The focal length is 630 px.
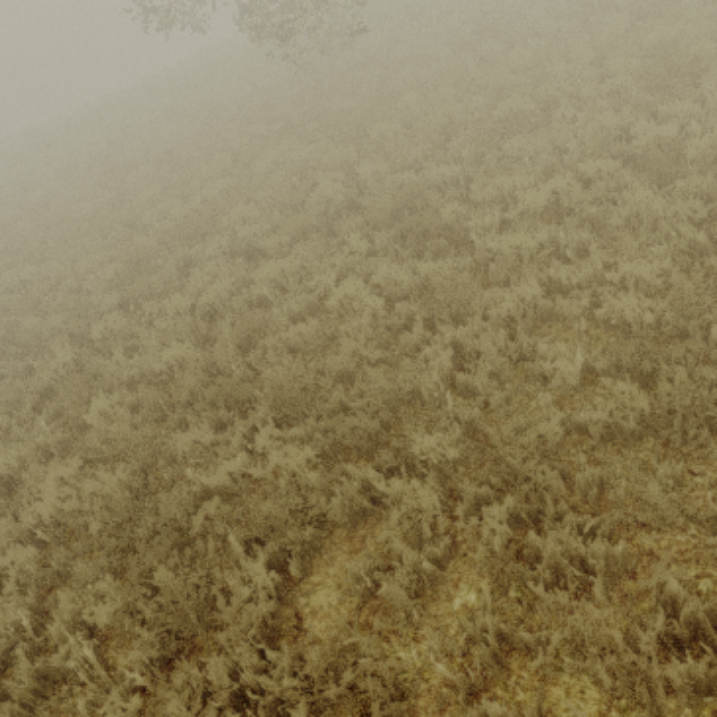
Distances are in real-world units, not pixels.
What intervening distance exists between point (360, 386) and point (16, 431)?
467cm

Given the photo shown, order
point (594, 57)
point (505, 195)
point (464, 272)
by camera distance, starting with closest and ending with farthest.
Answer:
point (464, 272)
point (505, 195)
point (594, 57)

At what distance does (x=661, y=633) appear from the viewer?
13.3ft

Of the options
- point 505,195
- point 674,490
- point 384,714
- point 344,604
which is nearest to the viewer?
point 384,714

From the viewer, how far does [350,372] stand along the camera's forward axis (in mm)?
6885

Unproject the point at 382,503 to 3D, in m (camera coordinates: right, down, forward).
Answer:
(0.18, 1.18, 5.59)

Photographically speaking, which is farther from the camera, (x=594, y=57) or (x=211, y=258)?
(x=594, y=57)

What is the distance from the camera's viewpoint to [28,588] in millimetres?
5855

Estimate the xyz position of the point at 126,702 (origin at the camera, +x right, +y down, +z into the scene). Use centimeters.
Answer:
(-167, 240, 480)

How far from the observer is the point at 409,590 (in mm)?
4687

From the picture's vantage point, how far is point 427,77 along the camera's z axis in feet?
44.2

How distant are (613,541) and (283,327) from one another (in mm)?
4407

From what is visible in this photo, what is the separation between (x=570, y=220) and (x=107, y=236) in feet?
34.2

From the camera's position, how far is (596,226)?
750 cm

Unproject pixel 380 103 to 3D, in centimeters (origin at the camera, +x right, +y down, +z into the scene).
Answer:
(44, -523, 1221)

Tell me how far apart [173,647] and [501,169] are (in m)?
6.91

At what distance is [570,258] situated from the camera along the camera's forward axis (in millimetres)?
6833

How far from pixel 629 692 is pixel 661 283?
347 cm

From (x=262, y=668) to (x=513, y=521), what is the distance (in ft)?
6.74

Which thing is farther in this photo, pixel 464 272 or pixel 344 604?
pixel 464 272

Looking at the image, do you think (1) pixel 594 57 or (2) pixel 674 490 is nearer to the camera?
(2) pixel 674 490

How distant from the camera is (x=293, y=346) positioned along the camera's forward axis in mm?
7579
